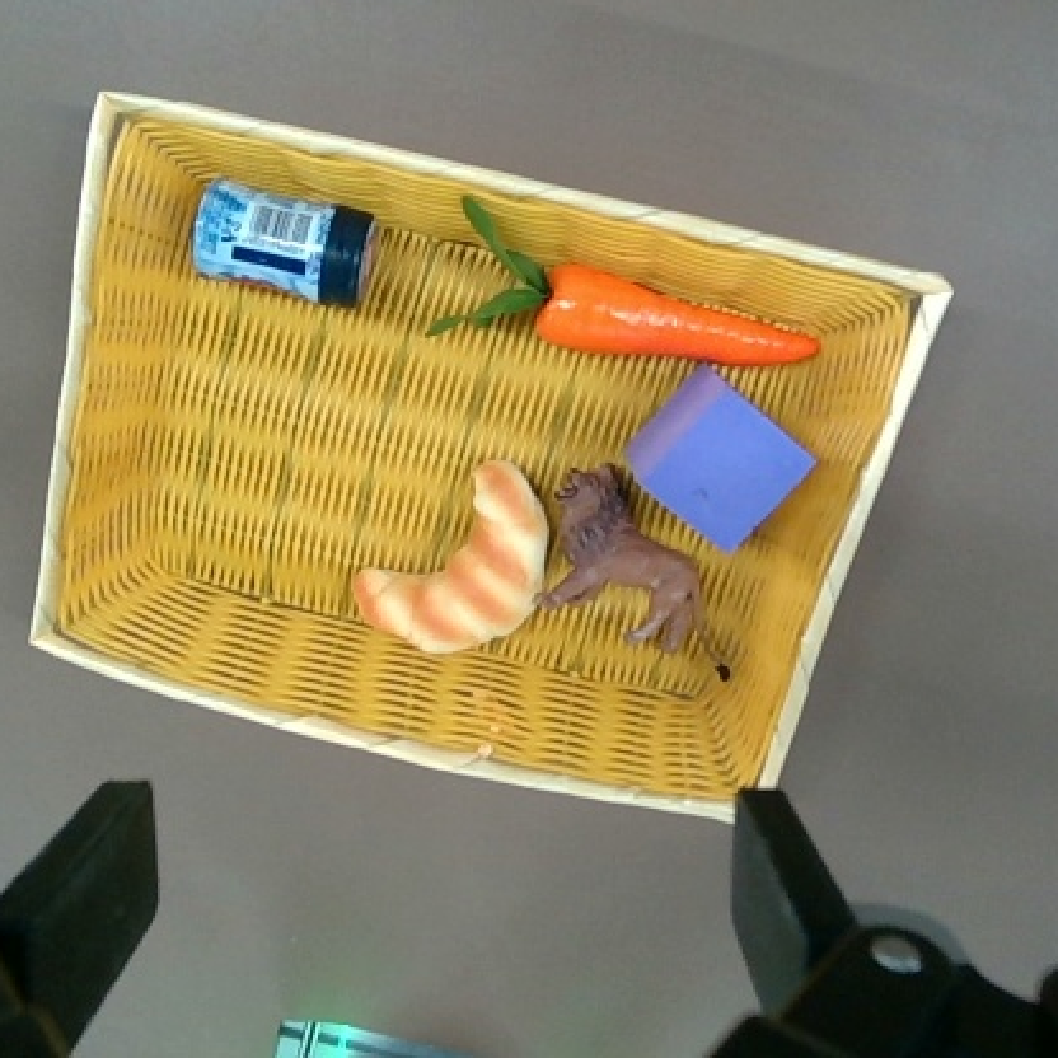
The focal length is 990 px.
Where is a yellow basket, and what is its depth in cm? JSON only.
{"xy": [82, 375], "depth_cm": 46.0}
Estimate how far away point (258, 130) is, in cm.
42.3
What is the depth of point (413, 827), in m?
0.584
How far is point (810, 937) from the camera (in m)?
0.113
